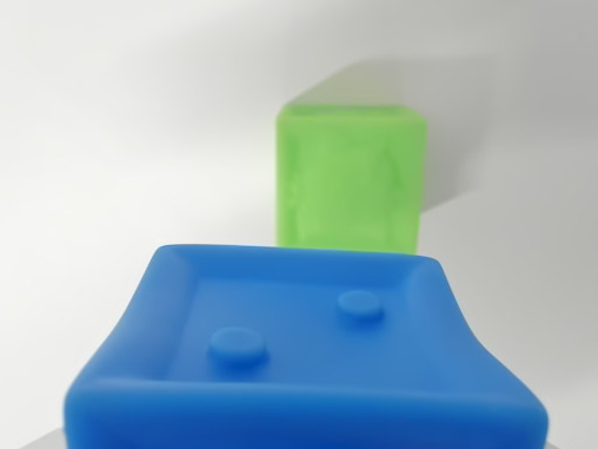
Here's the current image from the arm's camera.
Looking at the surface at 290,208 and the surface at 211,212, what sits nearer the lens is the surface at 290,208.
The surface at 277,72 is more remote from the camera than the surface at 128,440 by 187 mm.
Looking through the camera, the surface at 91,275 is about 283 mm away.
